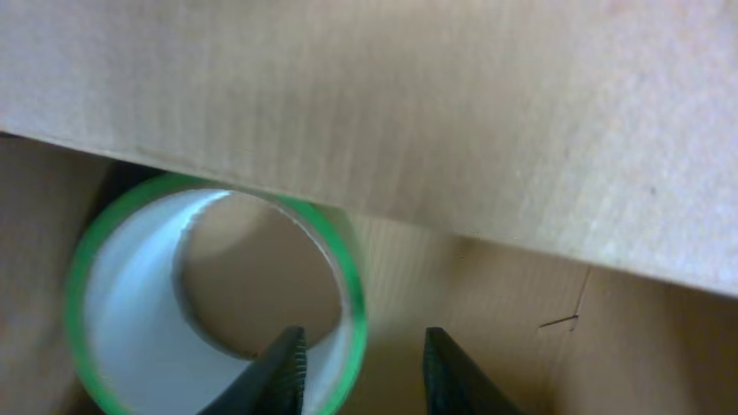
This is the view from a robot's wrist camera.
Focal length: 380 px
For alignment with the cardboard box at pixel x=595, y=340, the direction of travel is right.
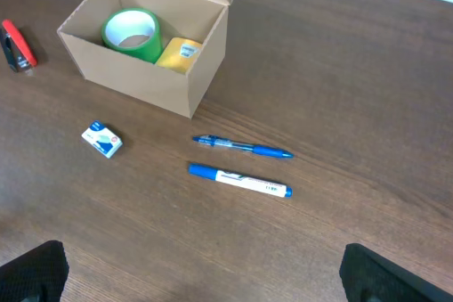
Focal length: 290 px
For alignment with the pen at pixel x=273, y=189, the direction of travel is right.
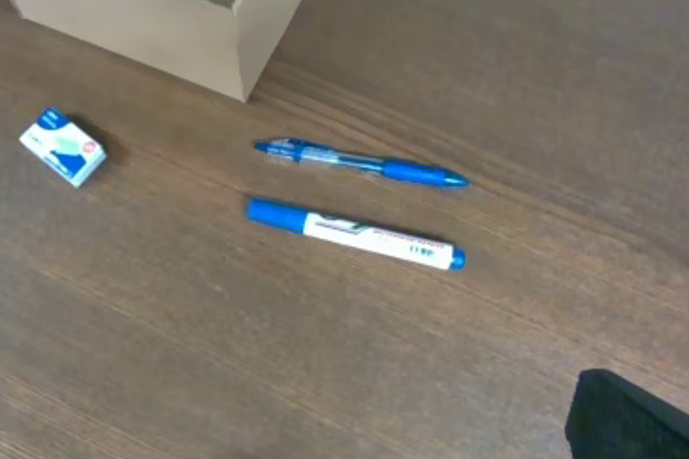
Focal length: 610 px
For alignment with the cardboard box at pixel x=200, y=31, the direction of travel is left.
